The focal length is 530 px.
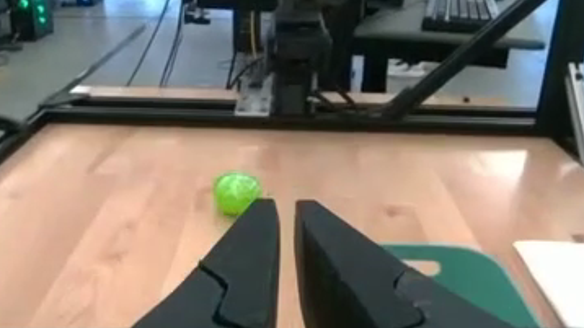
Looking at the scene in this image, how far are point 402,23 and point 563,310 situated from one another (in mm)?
844

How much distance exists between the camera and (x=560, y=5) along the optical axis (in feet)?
2.322

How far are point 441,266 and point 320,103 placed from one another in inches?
17.14

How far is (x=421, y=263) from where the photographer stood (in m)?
0.400

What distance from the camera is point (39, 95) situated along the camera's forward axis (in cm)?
327.3

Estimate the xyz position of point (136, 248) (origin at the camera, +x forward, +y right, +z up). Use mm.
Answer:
(485, -146, -79)

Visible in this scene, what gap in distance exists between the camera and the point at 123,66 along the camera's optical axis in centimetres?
356.5

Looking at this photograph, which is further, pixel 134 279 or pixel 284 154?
pixel 284 154

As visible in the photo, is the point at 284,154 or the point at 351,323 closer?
the point at 351,323

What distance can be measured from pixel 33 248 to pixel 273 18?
0.421 meters

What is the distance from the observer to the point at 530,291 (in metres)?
0.459

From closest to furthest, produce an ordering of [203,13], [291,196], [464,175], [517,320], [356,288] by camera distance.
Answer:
[356,288] < [517,320] < [291,196] < [464,175] < [203,13]

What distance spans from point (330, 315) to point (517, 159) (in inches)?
26.76

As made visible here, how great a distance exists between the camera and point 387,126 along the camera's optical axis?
2.519ft

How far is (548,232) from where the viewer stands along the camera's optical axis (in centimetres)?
54.4

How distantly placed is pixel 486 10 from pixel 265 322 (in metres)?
1.219

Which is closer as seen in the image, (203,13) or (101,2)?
(203,13)

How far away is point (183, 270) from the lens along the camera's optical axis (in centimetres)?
46.1

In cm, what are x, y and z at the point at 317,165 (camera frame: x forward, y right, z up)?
(66.2, 2.9, -0.1)

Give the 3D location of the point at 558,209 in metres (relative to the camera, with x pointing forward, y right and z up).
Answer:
(0.586, 0.279, -0.047)

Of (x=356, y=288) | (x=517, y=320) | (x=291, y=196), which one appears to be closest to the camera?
(x=356, y=288)

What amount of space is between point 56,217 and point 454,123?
542 millimetres

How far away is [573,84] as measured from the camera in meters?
0.720
